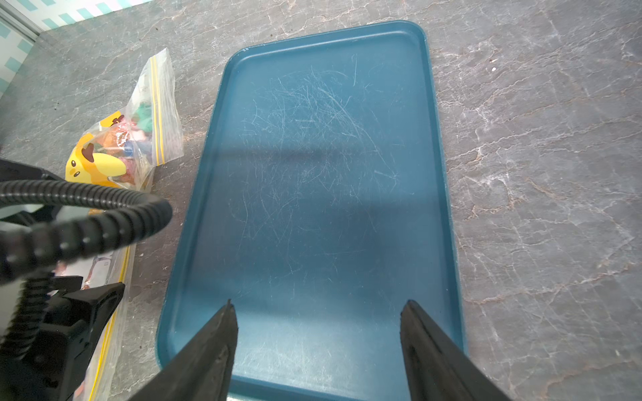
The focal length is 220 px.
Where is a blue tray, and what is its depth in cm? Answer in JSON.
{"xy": [317, 231], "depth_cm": 22.8}
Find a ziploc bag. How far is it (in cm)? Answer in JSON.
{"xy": [134, 141], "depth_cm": 25.5}
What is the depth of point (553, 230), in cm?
18.7
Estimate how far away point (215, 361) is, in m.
0.080
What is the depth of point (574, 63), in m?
0.233
